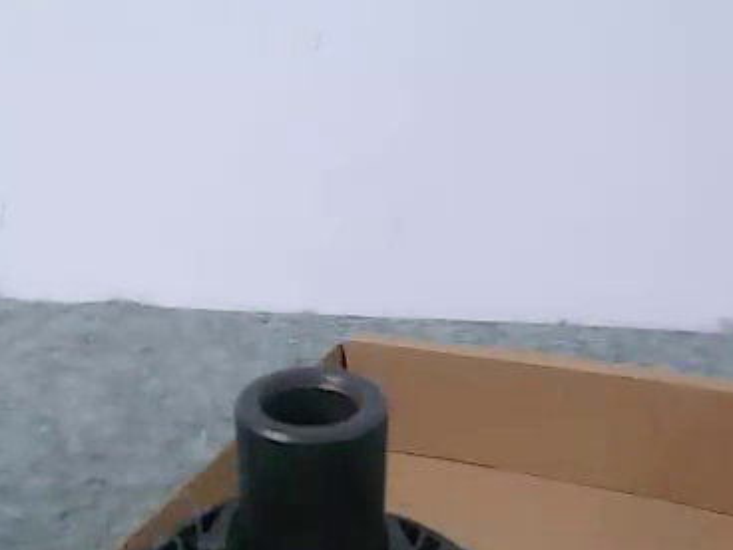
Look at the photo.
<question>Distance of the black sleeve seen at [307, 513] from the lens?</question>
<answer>10.3 cm</answer>
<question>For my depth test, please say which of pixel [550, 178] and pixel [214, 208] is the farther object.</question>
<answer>pixel [214, 208]</answer>
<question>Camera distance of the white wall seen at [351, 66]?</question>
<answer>38.4 cm</answer>
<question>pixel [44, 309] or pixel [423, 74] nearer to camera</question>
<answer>pixel [423, 74]</answer>
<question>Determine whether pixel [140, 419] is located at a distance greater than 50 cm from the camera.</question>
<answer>no</answer>
